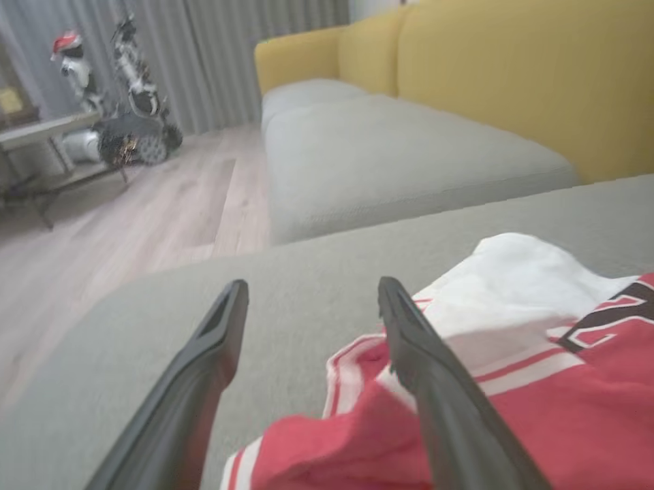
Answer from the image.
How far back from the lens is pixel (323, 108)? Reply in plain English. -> Roughly 4.0 feet.
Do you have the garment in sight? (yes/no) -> yes
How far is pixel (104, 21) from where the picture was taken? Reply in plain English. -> Around 9.3 feet.
